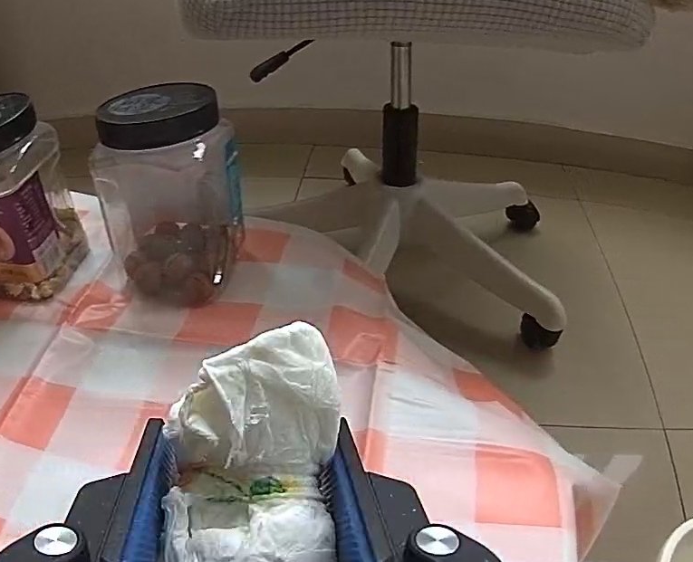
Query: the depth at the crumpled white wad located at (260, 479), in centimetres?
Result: 10.0
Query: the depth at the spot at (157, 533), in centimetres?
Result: 8.9
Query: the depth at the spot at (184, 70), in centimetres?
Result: 120.9
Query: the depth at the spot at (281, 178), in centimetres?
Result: 117.8
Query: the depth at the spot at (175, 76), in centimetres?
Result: 121.9
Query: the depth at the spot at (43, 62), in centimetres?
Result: 118.1
